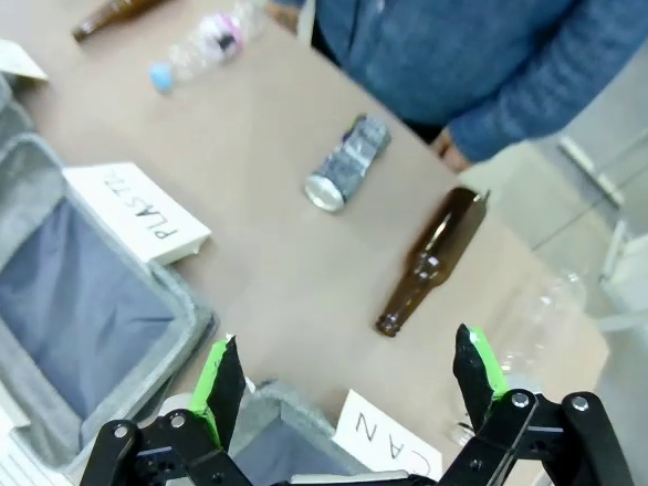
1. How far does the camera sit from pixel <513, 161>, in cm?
158.9 centimeters.
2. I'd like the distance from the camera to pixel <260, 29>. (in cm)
51.6 centimeters.
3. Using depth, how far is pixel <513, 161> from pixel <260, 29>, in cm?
140.6 centimeters.
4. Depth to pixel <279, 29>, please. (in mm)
522 millimeters.
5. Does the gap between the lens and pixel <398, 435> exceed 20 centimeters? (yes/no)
Yes.
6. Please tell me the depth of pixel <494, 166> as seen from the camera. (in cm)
156.1 centimeters.
